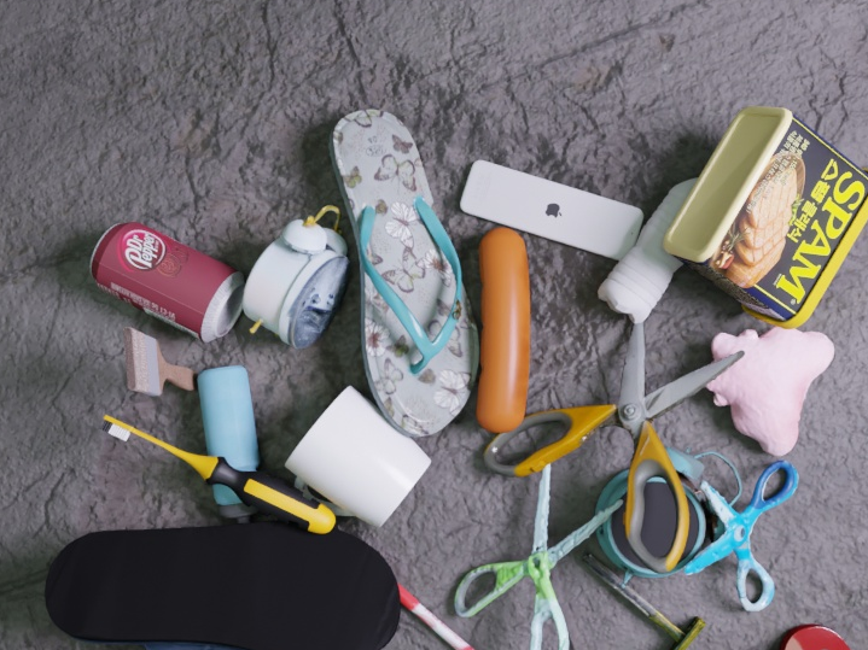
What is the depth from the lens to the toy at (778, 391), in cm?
85.9
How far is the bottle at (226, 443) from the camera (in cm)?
89.8
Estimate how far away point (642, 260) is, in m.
0.851
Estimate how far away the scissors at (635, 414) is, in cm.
84.0
